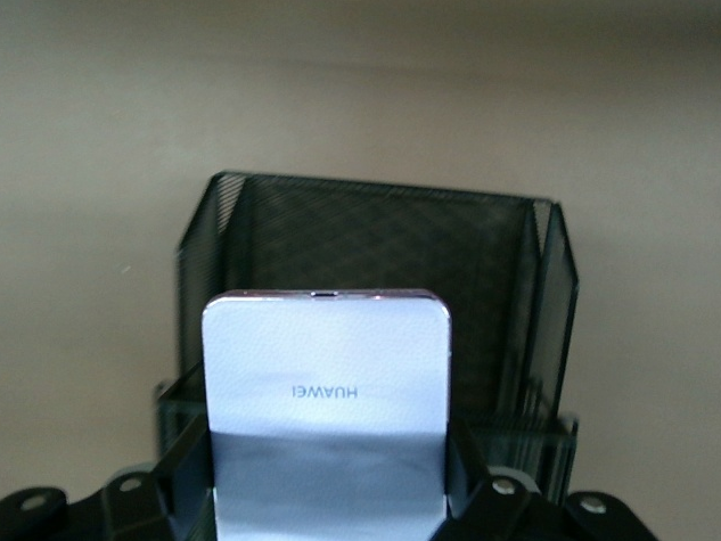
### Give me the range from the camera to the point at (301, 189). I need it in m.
0.38m

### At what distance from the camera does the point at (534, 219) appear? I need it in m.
0.37m

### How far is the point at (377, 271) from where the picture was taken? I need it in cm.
39cm

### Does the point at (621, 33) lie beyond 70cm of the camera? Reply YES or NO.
NO

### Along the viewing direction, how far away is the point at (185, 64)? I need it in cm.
37cm

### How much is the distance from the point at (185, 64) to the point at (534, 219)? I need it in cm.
32cm

